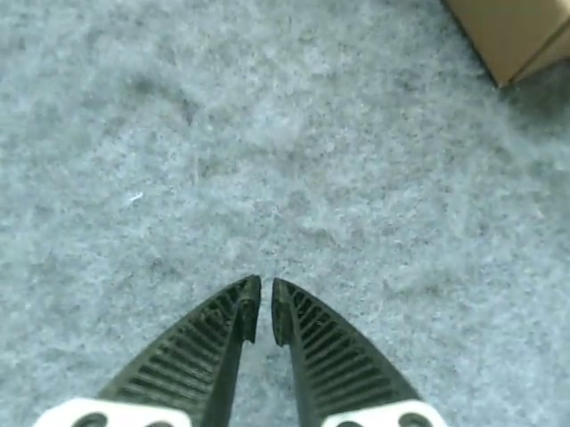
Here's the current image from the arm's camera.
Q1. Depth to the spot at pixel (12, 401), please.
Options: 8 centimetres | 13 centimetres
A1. 13 centimetres

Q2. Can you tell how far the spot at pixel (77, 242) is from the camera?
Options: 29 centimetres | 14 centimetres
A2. 14 centimetres

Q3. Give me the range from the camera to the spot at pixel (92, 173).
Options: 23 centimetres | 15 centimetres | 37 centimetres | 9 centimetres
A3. 15 centimetres

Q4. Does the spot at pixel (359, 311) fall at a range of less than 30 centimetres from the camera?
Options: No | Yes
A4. Yes

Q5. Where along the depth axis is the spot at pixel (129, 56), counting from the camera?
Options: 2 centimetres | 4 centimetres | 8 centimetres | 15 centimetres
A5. 15 centimetres

